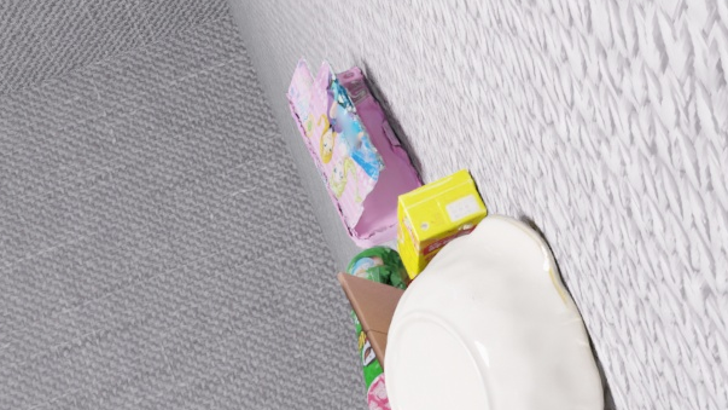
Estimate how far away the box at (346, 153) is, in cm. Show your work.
Endpoints: (301, 60), (391, 244)
Physical size ~ 19.7 cm
Size in pixels = sqrt((391 - 301)**2 + (244 - 60)**2) = 205 px
Focal length ~ 1110 px
Depth = focal length * physical size / size in pixels = 1110 * 19.7 / 205 = 106.7 cm
